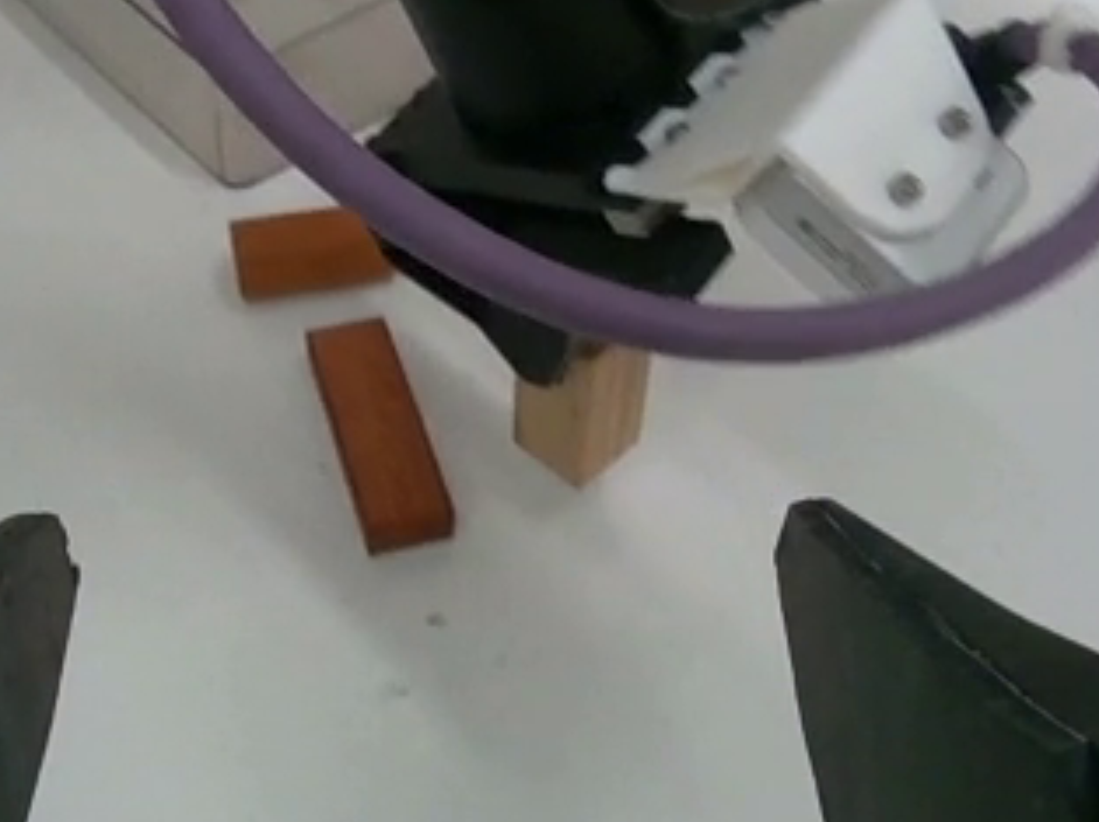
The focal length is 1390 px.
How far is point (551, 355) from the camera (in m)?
0.378
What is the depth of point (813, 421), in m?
0.486
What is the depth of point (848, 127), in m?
0.253
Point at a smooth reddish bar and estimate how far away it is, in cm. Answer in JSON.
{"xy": [390, 470], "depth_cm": 45.0}
